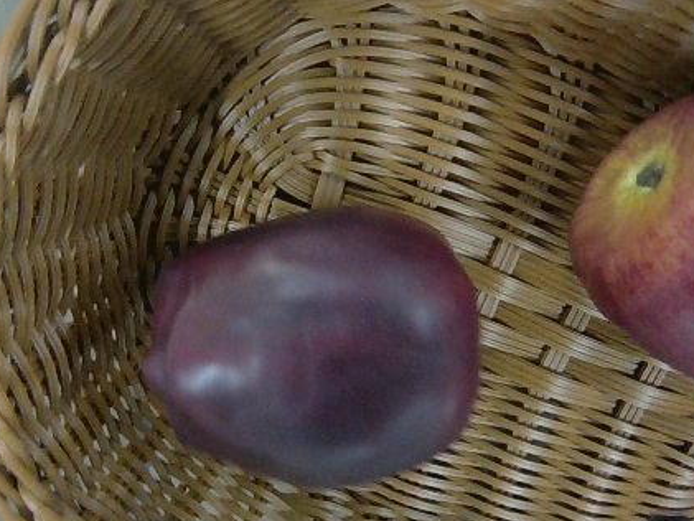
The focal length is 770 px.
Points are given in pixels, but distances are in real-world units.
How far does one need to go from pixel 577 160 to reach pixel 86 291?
0.506ft

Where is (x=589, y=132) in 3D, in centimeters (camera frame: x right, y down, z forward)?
(7.6, -4.0, 23.9)

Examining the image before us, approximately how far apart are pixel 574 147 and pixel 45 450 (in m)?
0.18

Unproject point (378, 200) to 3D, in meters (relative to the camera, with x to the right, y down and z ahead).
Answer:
(0.010, -0.019, 0.242)

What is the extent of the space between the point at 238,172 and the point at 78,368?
0.243 feet

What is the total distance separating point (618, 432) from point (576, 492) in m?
0.03

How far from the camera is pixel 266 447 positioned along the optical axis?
0.650ft

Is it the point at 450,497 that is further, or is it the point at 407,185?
the point at 450,497

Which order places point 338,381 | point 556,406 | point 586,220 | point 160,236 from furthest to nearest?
1. point 556,406
2. point 160,236
3. point 586,220
4. point 338,381

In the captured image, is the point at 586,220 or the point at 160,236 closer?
the point at 586,220

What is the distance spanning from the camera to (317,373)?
19.1 cm

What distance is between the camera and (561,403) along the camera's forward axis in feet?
0.86

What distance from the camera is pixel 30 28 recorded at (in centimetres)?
16.8

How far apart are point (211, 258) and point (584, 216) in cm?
10.6

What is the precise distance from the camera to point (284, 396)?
0.629 feet

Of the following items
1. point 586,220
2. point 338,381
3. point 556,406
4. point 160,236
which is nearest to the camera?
point 338,381

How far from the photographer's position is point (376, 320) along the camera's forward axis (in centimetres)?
19.2

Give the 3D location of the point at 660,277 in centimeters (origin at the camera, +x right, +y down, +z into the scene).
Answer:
(7.9, 0.4, 19.4)

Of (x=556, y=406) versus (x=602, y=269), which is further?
(x=556, y=406)

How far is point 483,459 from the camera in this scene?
0.27m

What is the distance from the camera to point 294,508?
26.0 cm

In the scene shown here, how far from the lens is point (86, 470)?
0.707 feet

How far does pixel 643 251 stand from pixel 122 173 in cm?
14.6
